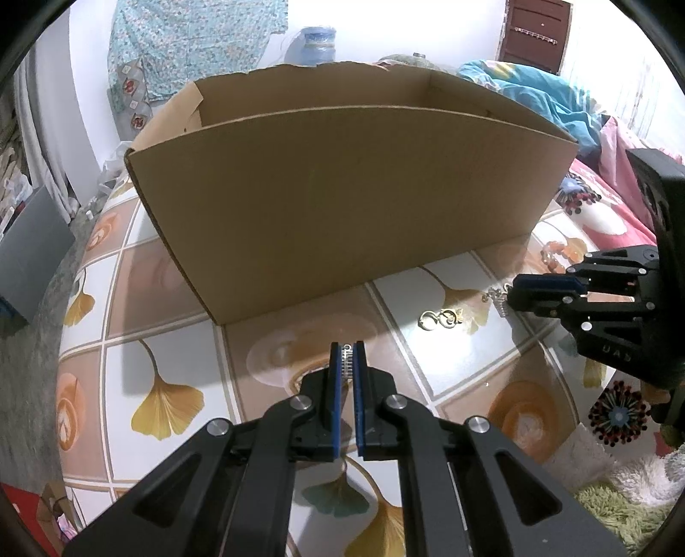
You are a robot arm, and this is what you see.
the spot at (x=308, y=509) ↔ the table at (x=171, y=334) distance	130 mm
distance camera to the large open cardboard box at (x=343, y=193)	104 mm
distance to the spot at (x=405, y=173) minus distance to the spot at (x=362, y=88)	-133 mm
